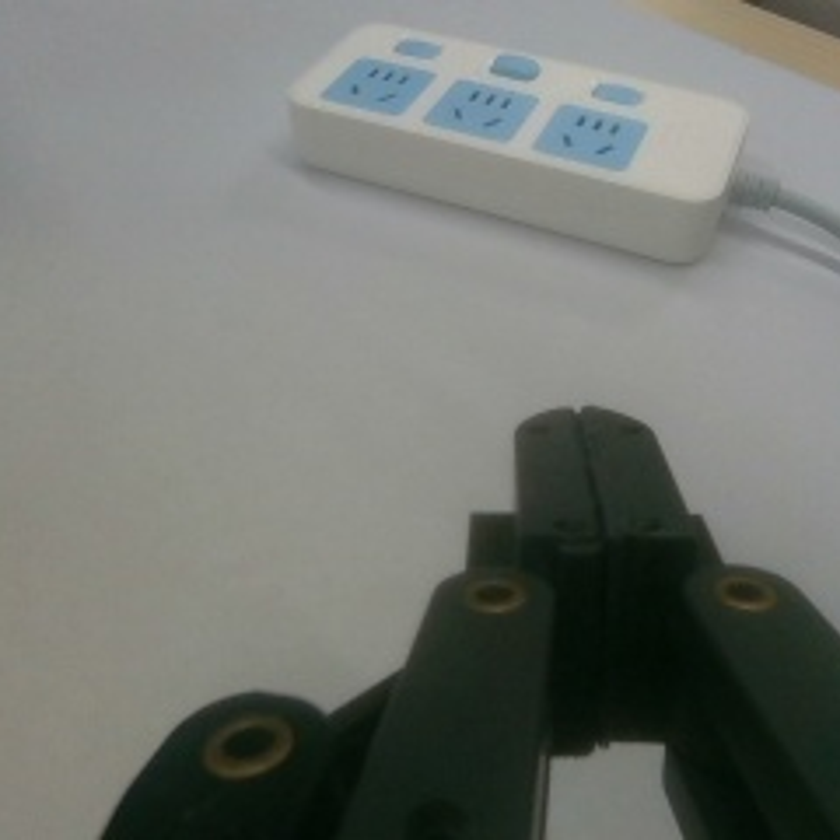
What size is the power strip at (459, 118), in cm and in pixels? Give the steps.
Real size ≈ 16.5 cm
Opposite edges: (302, 77), (725, 188)
Size in the image = √((725 − 302)² + (188 − 77)²) = 437 px
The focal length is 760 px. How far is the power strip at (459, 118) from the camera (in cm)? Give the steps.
Distance = focal length × real size ÷ size in the image = 760 × 16.5 ÷ 437 = 28.7 cm
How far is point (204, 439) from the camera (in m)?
0.221
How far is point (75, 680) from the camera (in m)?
0.178
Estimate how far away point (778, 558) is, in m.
0.204
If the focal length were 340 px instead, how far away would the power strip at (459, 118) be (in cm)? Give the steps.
Distance = focal length × real size ÷ size in the image = 340 × 16.5 ÷ 437 = 12.8 cm
